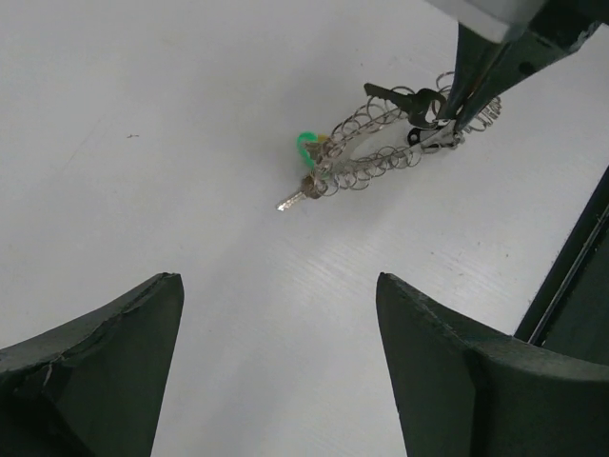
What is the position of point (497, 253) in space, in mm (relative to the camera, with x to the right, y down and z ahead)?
(184, 24, 406)

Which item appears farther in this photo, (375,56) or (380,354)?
(375,56)

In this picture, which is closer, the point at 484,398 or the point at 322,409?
the point at 484,398

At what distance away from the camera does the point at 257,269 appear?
1.282 ft

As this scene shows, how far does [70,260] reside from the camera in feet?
1.251

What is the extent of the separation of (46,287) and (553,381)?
1.399ft

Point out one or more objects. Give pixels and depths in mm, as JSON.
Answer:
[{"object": "white table", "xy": [63, 143], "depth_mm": 397}]

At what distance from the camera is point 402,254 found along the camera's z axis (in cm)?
40.0

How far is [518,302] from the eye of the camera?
0.399 metres

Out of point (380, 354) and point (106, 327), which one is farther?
point (380, 354)

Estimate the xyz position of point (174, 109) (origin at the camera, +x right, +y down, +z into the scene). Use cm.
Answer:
(-13.1, -11.9, 41.0)

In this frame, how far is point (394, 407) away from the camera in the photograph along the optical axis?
37.9cm

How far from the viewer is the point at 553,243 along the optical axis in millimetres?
410

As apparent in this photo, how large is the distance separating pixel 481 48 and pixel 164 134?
0.306 m

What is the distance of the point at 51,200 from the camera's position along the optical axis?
1.274 feet

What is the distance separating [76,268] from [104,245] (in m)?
0.034

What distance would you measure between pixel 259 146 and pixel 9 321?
0.950 ft

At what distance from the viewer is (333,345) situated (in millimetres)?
385
